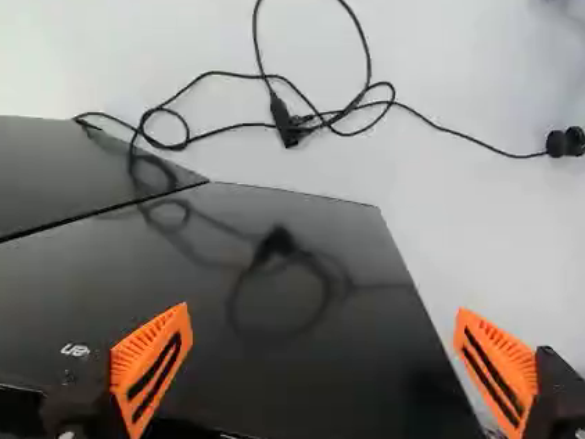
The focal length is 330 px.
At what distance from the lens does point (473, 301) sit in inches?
36.45

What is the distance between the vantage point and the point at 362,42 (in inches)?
33.00

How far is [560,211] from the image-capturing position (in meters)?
0.842

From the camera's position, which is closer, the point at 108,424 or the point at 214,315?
the point at 108,424

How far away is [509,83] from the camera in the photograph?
802 millimetres

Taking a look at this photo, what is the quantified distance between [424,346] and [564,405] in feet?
0.558

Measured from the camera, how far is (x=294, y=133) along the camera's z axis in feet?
2.937

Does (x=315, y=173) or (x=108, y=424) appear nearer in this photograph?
(x=108, y=424)

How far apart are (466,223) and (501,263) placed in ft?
0.527

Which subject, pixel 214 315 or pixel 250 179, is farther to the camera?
pixel 250 179

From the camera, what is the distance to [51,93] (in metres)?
0.994

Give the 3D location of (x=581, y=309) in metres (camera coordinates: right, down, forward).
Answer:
(0.852, 0.265, 0.880)

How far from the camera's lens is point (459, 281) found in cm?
92.1

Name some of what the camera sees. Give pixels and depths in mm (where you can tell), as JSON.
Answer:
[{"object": "black cable", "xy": [323, 125]}, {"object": "glossy black panel", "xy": [282, 326], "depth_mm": 272}]

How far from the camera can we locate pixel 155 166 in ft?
2.851

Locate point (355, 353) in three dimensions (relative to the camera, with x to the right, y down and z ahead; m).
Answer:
(0.049, 0.104, 0.244)

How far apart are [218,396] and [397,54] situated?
2.872 ft

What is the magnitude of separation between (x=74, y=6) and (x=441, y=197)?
1.089m
